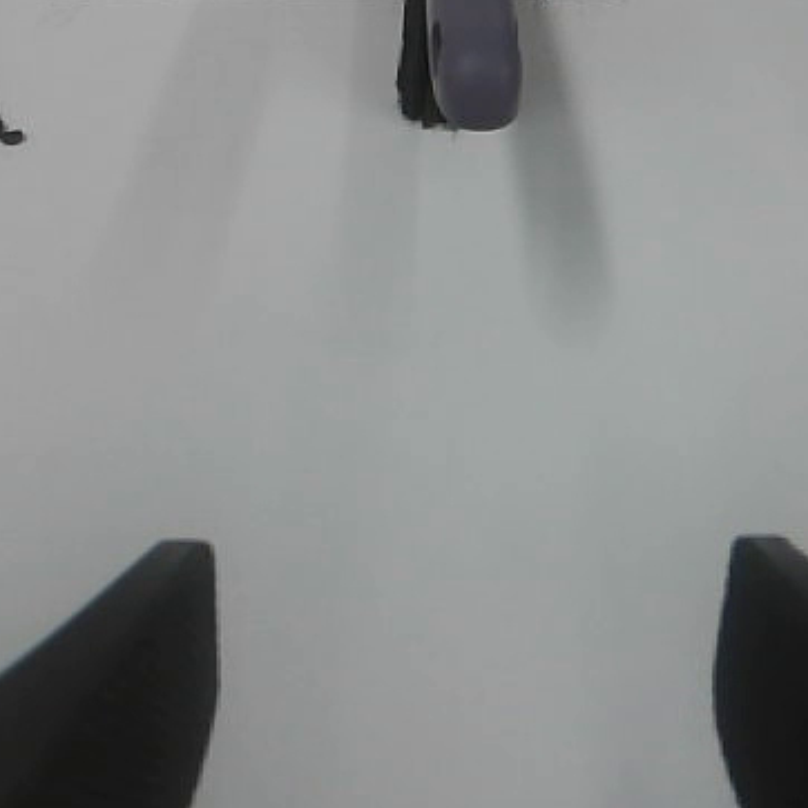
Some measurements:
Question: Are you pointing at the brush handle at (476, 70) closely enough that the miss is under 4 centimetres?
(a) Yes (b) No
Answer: a

